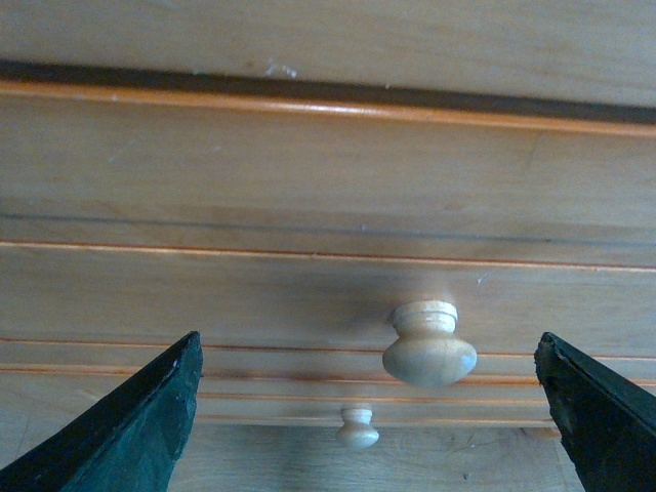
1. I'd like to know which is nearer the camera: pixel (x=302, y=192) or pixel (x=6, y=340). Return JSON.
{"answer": "pixel (x=302, y=192)"}
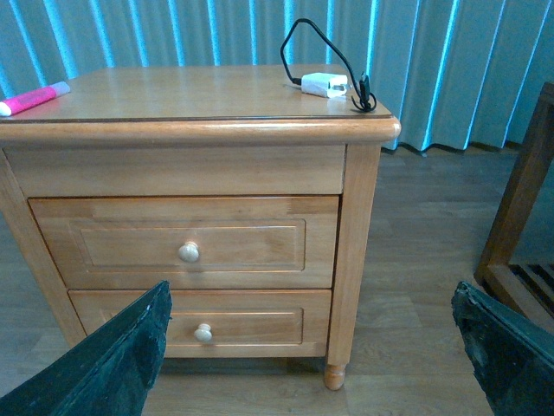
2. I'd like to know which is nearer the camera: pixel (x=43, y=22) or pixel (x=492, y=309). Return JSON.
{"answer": "pixel (x=492, y=309)"}
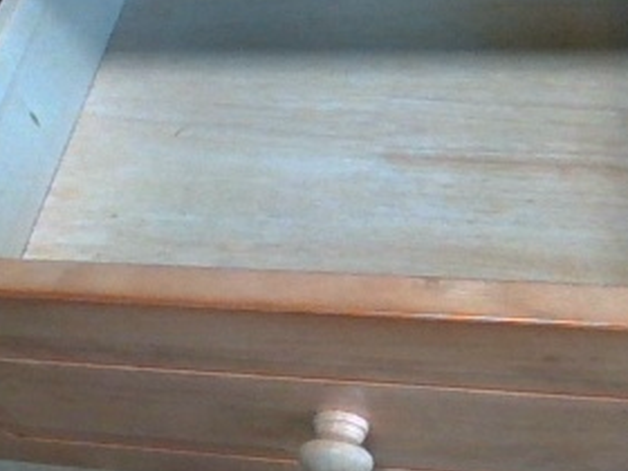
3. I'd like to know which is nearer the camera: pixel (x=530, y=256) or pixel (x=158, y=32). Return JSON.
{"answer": "pixel (x=530, y=256)"}
